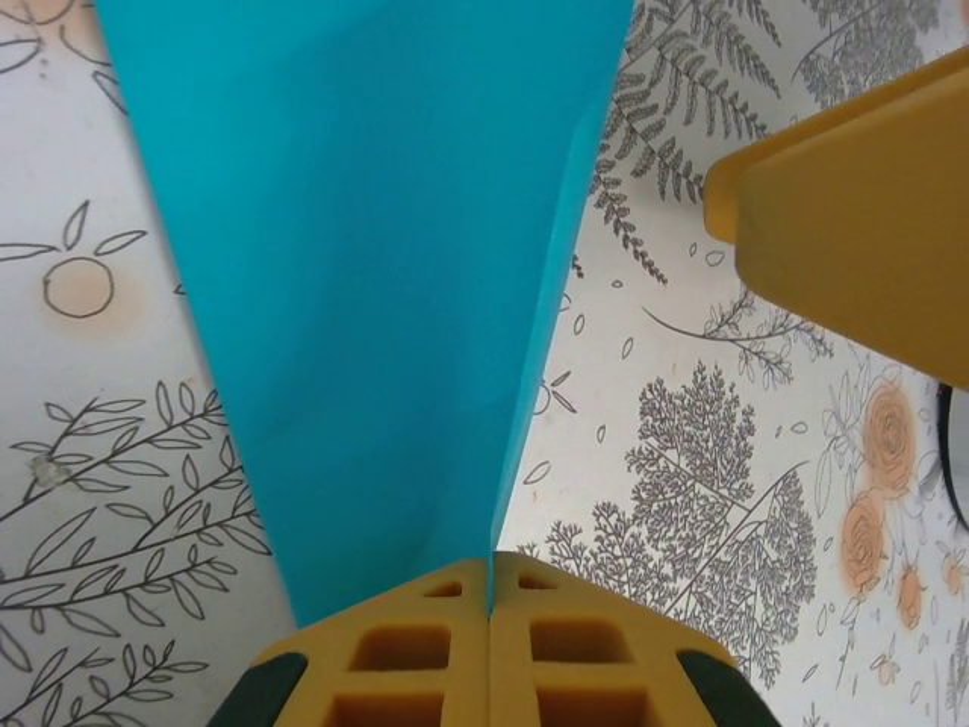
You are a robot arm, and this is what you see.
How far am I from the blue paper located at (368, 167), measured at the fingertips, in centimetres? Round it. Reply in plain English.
The gap between the jaw tips and the blue paper located at (368, 167) is about 7 cm.
